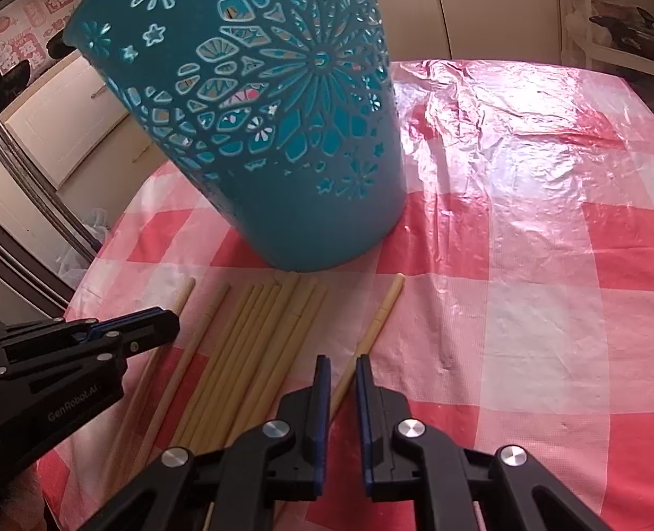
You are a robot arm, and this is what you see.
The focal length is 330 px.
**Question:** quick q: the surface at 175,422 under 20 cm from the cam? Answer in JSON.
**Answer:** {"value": true}

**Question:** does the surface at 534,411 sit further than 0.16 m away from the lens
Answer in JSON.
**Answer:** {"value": false}

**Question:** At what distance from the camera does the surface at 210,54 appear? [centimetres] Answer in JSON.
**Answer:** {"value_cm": 7.4}

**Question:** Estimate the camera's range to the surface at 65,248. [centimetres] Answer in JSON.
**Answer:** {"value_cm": 76.5}

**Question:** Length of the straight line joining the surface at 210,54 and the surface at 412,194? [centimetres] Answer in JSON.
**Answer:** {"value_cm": 13.3}

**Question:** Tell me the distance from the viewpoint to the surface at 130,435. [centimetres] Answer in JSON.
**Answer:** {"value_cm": 14.1}

